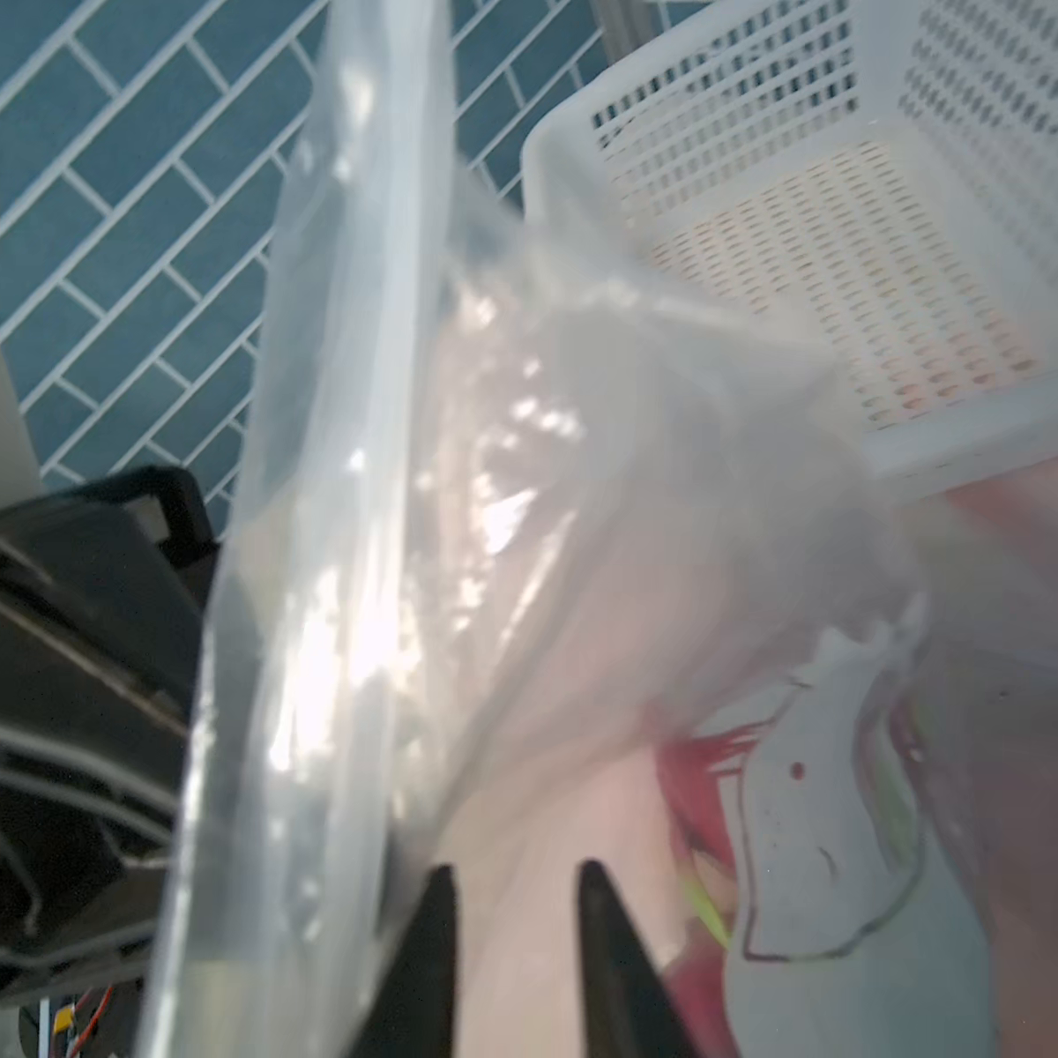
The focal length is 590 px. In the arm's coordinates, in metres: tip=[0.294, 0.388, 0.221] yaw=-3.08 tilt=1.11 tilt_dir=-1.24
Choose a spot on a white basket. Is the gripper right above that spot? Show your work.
White basket: at (1038, 192)
Spot straight below the gripper: (739, 942)
Offset right in the image ~ 0.209 m
Offset up in the image ~ 0.294 m
Image right, in the arm's axes = (cos(yaw), sin(yaw)) = (cos(-3.08), sin(-3.08)) = (-0.998, -0.062)
Image up, in the arm's axes = (-sin(yaw), cos(yaw)) = (0.062, -0.998)
Move = offset right * image right + offset up * image up = 0.209 * (-0.998, -0.062) + 0.294 * (0.062, -0.998) = (-0.190, -0.306) m
Goal = tip + move = (0.294, 0.388) + (-0.190, -0.306) = (0.104, 0.082) m
Length of the move = sqrt((-0.190)**2 + (-0.306)**2) = 0.360 m
Lined up (within 0.02 m)? 0.360 >= 0.02, so no
